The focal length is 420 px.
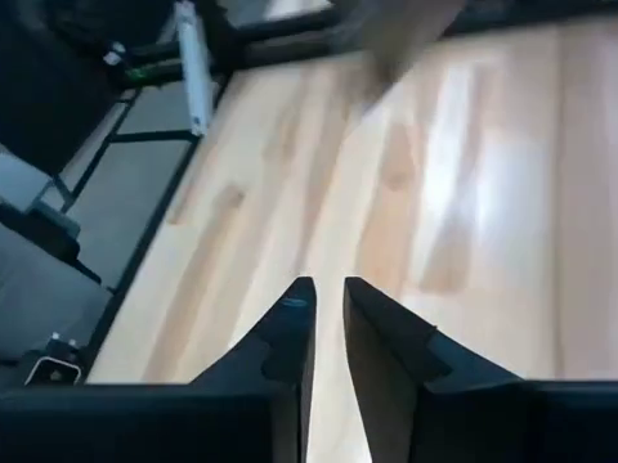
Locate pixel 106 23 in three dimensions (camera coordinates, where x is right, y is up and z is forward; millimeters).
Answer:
(-305, 313, 616)

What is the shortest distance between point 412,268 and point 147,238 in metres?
0.288

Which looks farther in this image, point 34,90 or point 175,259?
point 34,90

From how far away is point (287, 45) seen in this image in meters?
0.525

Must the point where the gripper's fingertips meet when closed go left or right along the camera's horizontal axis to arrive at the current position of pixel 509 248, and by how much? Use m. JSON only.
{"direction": "right", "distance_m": 0.135}

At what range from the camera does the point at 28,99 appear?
6.576 ft

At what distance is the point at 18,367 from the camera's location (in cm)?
34.7

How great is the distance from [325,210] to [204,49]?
28.7cm

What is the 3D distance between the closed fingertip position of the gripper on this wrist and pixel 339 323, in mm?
218

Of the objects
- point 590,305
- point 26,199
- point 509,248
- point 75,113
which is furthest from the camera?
point 75,113

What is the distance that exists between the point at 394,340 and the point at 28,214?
3.637 feet

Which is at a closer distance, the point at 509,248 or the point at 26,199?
the point at 509,248

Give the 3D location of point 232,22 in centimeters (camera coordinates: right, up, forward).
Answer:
(-9.9, 27.0, 53.3)

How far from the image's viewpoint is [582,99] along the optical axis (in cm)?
34.2

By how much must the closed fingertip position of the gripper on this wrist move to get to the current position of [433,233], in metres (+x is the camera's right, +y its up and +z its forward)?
(0.089, 0.016, 0.221)

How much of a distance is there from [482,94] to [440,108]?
1.47 inches

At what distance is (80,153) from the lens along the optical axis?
2229 mm

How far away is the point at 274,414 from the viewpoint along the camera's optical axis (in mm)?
34

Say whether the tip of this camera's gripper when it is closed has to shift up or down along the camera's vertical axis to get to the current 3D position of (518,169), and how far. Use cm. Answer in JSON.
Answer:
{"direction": "up", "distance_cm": 6.7}

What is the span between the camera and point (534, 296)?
279mm

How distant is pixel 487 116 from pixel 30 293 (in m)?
0.780

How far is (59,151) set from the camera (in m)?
2.151

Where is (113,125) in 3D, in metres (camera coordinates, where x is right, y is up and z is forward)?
(-1.083, 0.589, 2.286)

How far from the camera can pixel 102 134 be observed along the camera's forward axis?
229.2cm

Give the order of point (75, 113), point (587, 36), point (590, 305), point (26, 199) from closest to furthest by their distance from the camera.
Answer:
point (590, 305)
point (587, 36)
point (26, 199)
point (75, 113)

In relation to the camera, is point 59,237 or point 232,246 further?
point 59,237

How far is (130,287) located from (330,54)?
1.146 ft
